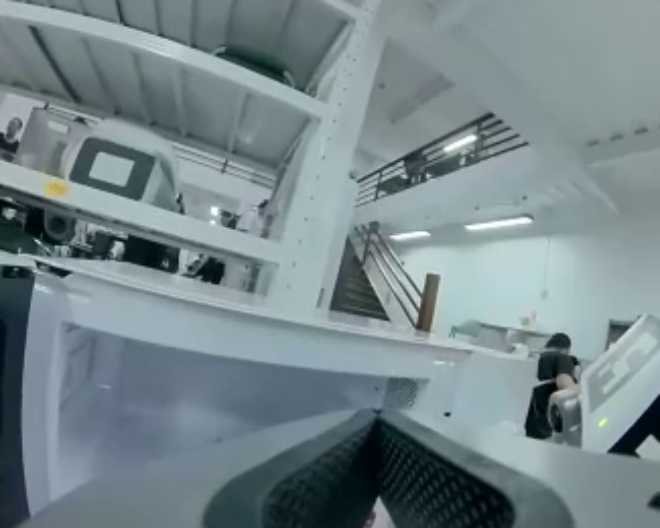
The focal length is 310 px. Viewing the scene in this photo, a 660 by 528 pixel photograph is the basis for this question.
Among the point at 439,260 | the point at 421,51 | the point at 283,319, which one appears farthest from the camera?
the point at 439,260

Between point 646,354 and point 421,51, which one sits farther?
point 421,51

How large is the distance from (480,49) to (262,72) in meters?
1.768

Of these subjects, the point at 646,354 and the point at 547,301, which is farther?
the point at 547,301

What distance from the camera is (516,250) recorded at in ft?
12.867

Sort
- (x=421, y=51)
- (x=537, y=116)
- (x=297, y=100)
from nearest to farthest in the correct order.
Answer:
(x=297, y=100)
(x=421, y=51)
(x=537, y=116)

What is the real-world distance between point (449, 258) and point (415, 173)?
1644mm

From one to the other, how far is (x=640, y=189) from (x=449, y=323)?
3.295 metres

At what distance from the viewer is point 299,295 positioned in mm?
1222

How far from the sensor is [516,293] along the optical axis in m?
3.768

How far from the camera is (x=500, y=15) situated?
4.810 ft

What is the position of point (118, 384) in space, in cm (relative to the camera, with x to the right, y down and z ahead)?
(-28.6, 15.9, 36.4)

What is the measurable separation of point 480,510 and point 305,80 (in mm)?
1538

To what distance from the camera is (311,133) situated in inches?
33.61

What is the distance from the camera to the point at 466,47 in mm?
1720

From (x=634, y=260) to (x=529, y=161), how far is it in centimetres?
172.3

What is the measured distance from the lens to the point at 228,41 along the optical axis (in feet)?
3.713

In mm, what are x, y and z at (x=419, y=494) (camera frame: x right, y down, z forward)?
(25, 71, 78)

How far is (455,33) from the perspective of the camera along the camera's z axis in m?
1.672

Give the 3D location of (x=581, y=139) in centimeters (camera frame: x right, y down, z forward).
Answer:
(234.8, -121.2, 221.0)

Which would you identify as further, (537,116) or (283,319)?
(537,116)

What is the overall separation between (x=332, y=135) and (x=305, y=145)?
0.113 meters

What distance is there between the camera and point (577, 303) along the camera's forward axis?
2.998 meters
